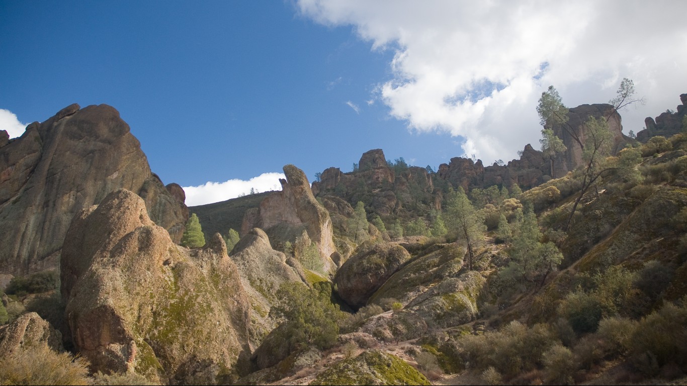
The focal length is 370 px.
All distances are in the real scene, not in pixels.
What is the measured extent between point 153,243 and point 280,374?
415 inches

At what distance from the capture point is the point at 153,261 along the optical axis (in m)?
21.1

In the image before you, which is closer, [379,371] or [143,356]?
[379,371]

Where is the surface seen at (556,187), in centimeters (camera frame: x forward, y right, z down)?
(5400, 3076, -80)

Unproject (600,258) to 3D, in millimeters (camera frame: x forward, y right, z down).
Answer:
(21484, 14750, 3756)

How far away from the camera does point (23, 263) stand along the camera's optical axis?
2453 inches

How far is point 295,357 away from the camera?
61.9ft

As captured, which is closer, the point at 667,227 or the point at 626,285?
the point at 626,285

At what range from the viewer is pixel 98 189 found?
74250 mm

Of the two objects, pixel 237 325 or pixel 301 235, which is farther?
pixel 301 235

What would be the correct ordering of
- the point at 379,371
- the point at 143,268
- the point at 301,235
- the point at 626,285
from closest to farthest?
the point at 379,371 → the point at 626,285 → the point at 143,268 → the point at 301,235

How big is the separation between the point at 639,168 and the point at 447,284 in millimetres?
22115

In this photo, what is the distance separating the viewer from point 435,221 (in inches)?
3071

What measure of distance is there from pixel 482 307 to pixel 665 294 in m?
12.5

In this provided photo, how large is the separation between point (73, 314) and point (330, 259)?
4809 centimetres

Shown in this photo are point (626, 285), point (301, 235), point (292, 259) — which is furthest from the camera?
point (301, 235)

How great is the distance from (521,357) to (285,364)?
10934mm

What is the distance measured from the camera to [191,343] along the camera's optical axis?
1894cm

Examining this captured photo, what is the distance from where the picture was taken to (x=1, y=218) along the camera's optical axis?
6531 centimetres

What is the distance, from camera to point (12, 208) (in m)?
67.1

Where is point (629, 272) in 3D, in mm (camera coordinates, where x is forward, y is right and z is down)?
(18000, 13762, 3801)

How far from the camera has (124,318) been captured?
17.6 m

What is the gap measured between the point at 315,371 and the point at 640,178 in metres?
30.3
